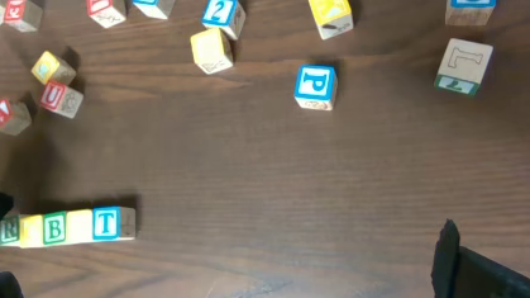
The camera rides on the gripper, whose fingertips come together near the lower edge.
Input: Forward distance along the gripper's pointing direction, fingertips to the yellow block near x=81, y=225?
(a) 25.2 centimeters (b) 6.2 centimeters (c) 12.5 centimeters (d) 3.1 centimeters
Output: (a)
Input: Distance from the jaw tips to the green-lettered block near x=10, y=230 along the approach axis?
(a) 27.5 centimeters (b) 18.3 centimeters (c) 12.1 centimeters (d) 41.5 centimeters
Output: (a)
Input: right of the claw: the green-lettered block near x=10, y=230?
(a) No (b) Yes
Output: (a)
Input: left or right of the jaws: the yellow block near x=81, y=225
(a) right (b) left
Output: (b)
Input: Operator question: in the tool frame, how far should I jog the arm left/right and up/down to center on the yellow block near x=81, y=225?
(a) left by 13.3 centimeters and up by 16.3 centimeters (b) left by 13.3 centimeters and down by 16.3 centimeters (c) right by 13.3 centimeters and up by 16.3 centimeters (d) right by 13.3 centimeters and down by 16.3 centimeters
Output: (b)
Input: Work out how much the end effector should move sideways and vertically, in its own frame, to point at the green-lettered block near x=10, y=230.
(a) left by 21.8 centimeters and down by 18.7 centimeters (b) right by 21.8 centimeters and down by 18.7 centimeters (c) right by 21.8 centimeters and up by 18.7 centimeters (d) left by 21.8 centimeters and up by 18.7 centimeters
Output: (a)
